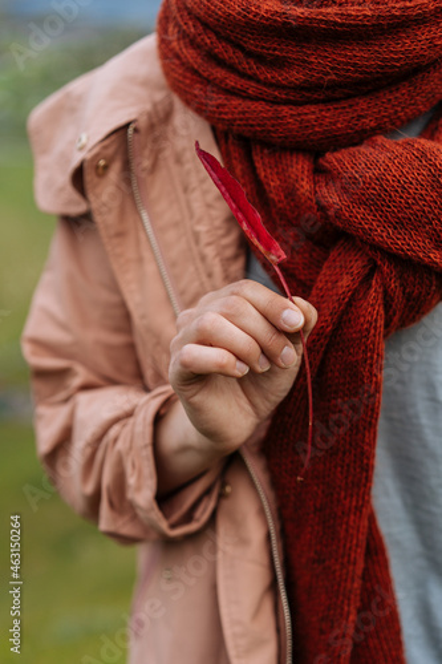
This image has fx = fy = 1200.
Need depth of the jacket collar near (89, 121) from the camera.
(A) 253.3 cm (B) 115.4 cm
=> B
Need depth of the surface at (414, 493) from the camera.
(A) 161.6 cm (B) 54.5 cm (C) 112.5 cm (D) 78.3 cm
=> C
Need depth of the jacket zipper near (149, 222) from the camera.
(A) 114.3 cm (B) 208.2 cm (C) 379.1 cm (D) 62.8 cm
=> A
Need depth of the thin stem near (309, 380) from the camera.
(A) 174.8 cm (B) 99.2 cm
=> B
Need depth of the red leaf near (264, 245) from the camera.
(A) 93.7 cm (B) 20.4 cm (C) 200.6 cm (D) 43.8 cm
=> A
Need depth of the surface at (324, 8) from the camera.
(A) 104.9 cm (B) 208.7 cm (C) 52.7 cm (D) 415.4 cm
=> A
